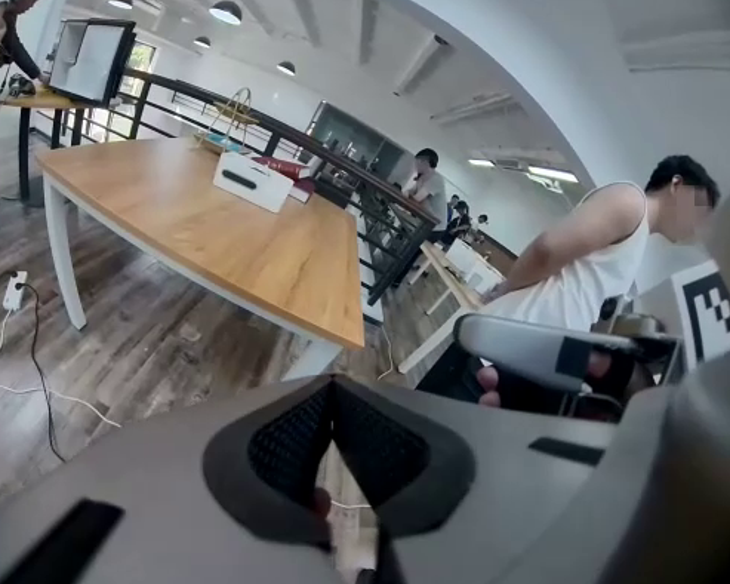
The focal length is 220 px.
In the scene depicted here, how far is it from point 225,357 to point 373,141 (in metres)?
6.454

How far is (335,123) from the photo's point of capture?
513.1cm

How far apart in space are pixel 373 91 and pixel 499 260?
5306 millimetres

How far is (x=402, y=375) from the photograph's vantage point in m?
1.694

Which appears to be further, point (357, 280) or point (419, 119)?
point (419, 119)

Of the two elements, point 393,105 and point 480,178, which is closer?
point 393,105

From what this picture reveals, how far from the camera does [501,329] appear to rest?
4.47 inches

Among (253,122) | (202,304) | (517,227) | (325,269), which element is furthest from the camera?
(517,227)

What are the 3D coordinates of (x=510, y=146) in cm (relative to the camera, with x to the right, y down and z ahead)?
(340.0, -315.7, 406.1)

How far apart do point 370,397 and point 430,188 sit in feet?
8.310

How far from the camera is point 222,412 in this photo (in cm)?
6.6

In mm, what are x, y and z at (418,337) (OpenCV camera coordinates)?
(549, 466, 2302)

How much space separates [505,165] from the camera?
427.8 centimetres

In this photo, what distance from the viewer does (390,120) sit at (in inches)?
195.70

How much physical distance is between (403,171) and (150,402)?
271.89 inches

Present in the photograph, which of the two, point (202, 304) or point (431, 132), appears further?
point (431, 132)

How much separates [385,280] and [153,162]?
169.1 cm

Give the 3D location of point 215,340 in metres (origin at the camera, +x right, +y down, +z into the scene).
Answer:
(-0.738, 0.260, 0.969)

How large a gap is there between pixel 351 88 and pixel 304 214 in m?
6.053

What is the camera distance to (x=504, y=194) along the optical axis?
548.9cm

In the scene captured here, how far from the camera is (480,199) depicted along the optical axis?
5.841 m

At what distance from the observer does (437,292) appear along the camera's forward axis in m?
3.889

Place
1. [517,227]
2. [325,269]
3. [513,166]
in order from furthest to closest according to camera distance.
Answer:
[517,227]
[513,166]
[325,269]
